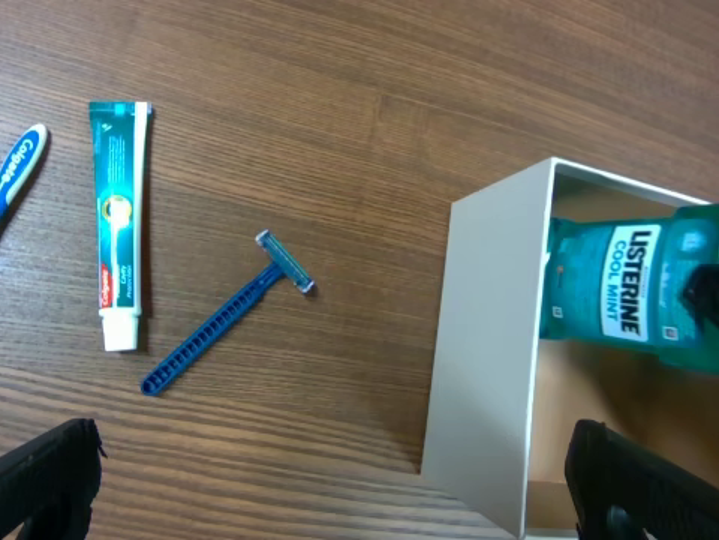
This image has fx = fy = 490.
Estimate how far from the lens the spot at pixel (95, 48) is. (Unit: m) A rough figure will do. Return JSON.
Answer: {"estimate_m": 0.28}
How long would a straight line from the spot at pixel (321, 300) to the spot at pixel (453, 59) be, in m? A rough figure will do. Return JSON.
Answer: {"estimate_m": 0.21}
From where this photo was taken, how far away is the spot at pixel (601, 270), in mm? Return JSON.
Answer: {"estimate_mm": 242}
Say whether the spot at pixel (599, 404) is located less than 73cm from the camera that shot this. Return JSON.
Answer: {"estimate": true}
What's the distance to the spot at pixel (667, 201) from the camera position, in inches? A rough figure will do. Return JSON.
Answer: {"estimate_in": 11}
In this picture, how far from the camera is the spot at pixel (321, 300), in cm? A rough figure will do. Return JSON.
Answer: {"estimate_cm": 31}
